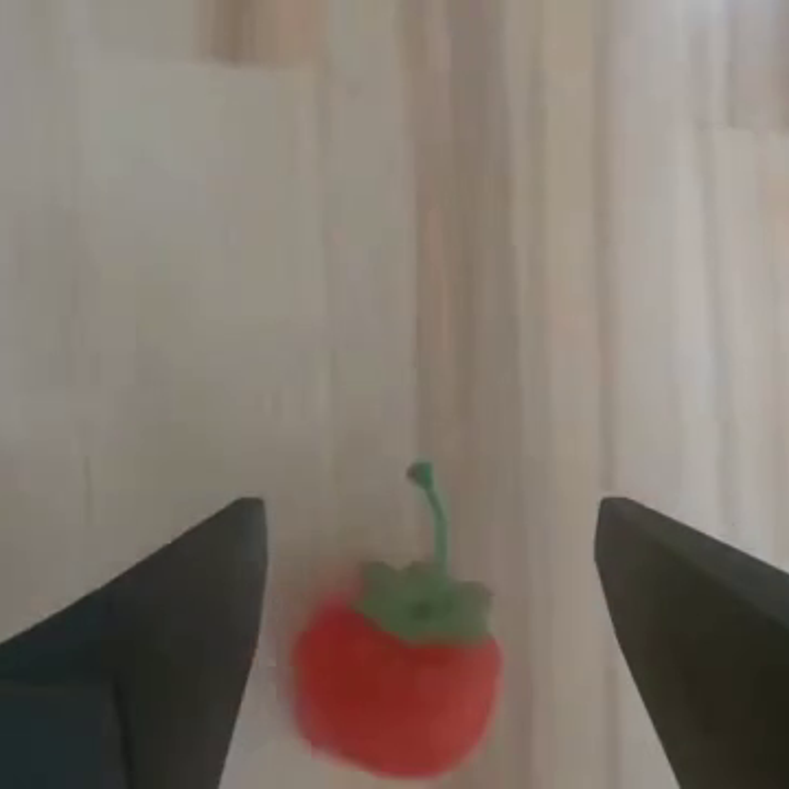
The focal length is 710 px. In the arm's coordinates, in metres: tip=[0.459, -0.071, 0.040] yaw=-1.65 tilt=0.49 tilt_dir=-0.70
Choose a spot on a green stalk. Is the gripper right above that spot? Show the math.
Green stalk: pixel (439, 531)
Where the gripper would land: (359, 489)
Gap right in the image ≈ 0.019 m
Gap up in the image ≈ -0.011 m
Image right, in the arm's axes = (cos(yaw), sin(yaw)) = (cos(-1.65), sin(-1.65)) = (-0.079, -0.997)
Image up, in the arm's axes = (-sin(yaw), cos(yaw)) = (0.997, -0.079)
Move = gap right × image right + gap up × image up = 0.019 × (-0.079, -0.997) + (-0.011) × (0.997, -0.079) = (-0.012, -0.018) m
Goal = tip + move = (0.459, -0.071) + (-0.012, -0.018) = (0.447, -0.089) m
Distance to move = √((-0.012)² + (-0.018)²) = 0.022 m
Lined up (within 0.02 m)? 0.022 ≥ 0.02, so no
